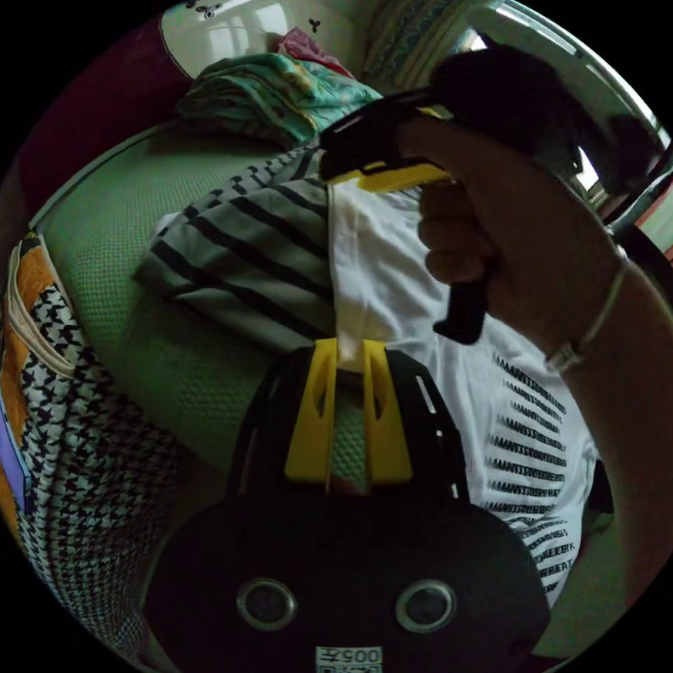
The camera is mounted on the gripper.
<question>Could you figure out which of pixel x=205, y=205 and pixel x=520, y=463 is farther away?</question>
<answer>pixel x=520, y=463</answer>
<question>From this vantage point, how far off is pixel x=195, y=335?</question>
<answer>16.8cm</answer>
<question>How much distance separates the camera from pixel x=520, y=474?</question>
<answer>19.5cm</answer>
